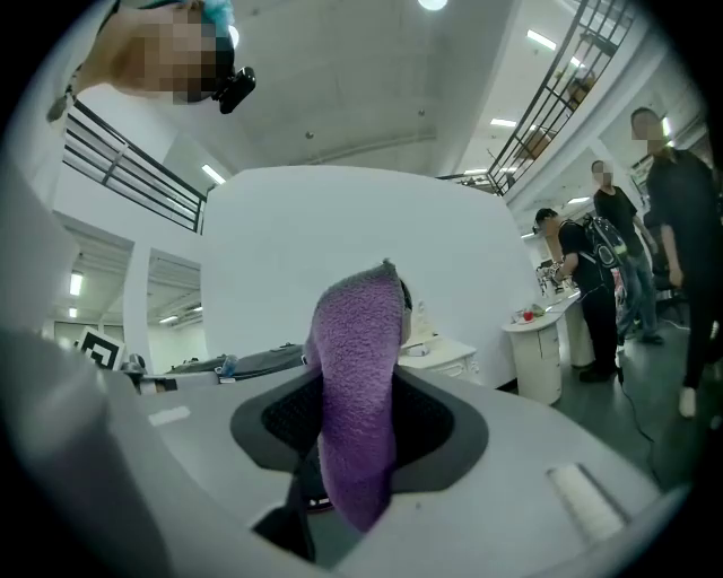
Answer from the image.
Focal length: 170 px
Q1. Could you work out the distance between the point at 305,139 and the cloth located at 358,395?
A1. 543 centimetres

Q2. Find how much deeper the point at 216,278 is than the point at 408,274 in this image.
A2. 27 centimetres

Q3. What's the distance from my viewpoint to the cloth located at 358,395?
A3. 9 centimetres

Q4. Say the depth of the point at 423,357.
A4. 119 centimetres

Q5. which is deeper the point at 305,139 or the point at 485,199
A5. the point at 305,139

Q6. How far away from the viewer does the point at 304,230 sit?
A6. 177 centimetres

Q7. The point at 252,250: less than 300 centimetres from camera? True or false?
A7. true

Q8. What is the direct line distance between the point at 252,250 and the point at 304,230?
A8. 70 centimetres

